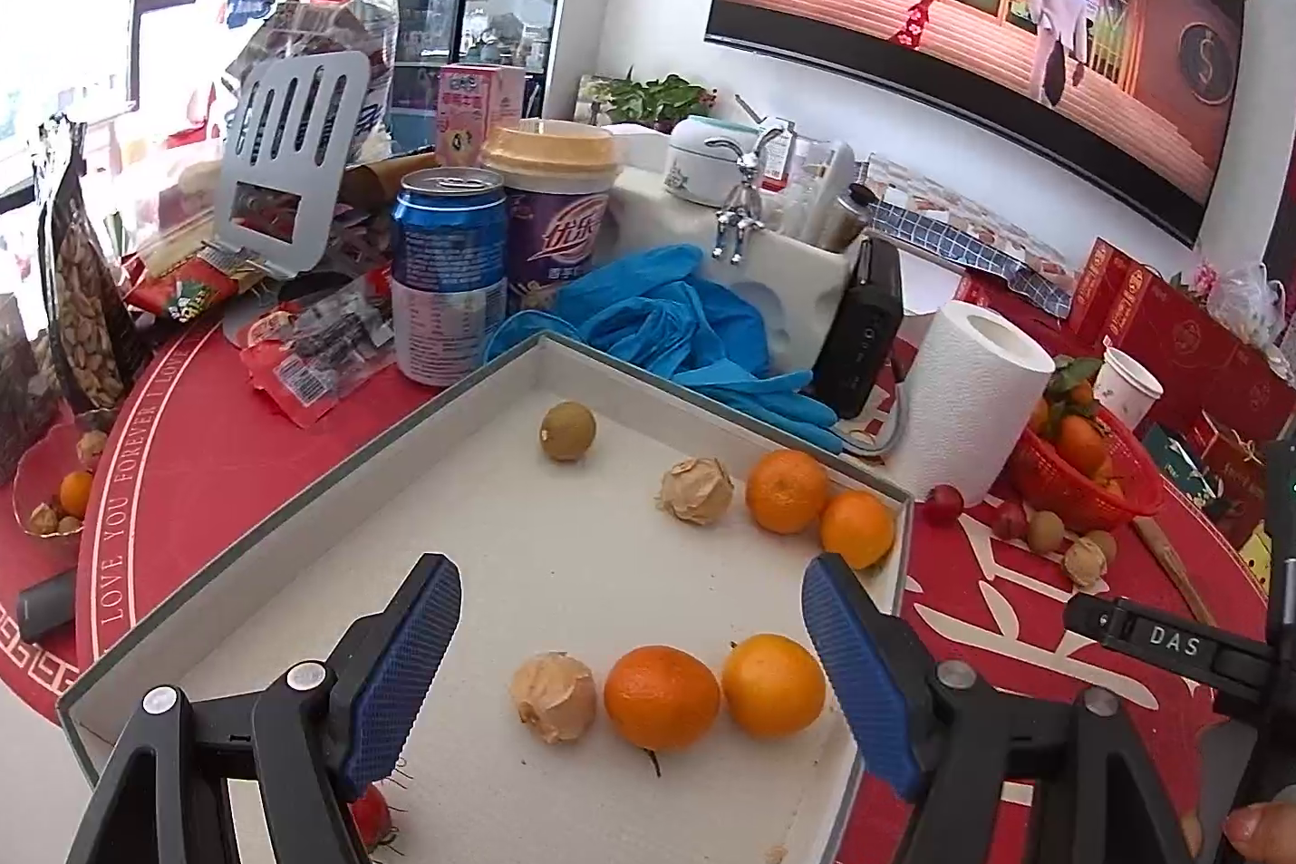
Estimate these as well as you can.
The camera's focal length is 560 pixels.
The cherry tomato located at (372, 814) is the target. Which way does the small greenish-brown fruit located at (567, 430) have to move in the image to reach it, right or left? Left
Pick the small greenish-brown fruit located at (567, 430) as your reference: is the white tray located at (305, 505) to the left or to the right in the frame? Left
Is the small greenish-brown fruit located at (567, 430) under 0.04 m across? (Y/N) Y
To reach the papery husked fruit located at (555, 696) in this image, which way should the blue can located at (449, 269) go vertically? Down
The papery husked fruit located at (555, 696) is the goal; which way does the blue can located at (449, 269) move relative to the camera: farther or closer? Closer
